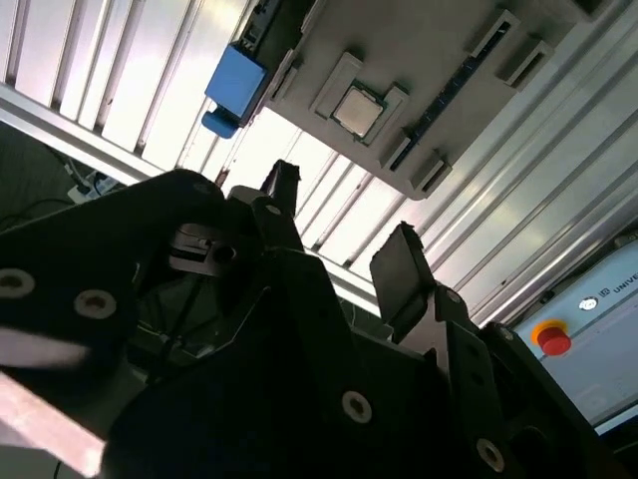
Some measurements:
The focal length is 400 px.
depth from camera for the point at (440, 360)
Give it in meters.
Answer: About 0.090 m.
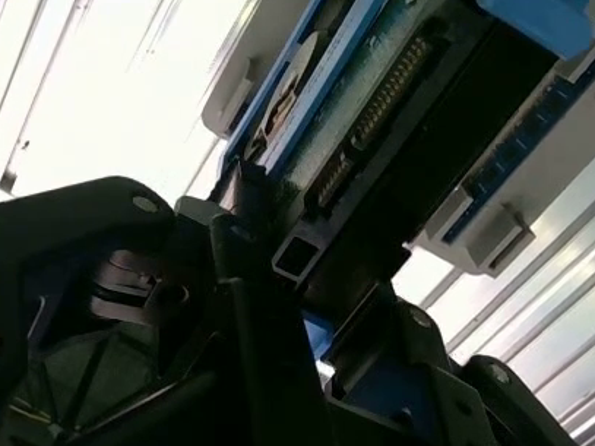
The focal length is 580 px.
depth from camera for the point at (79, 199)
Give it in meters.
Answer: About 0.099 m.
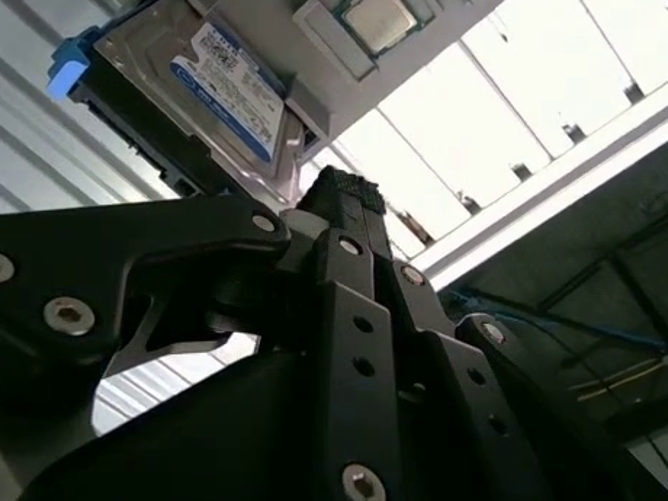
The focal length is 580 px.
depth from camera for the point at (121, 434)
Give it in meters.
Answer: About 0.065 m.
